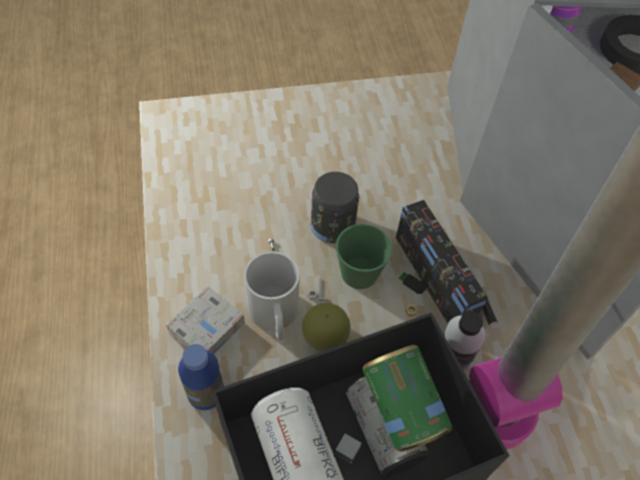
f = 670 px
i need the depth for the jar at (333, 205)
Reply in plain English.
Answer: 98.9 cm.
Am I right that the bottle at (465, 337) is closer to the camera than the cup at (362, 254), or not?
Answer: yep
I want the one farther from the camera, the box at (438, 262) or pixel (503, 386). Reply in plain English.
Answer: The box at (438, 262), by depth.
How far back is pixel (272, 25) relative to pixel (318, 354), as seen by the camera? Reply in plain English.
Answer: Something like 174.1 cm.
How far into the scene is pixel (375, 233), counting from the camera? Reply in plain English.
Answer: 100.9 cm, roughly.
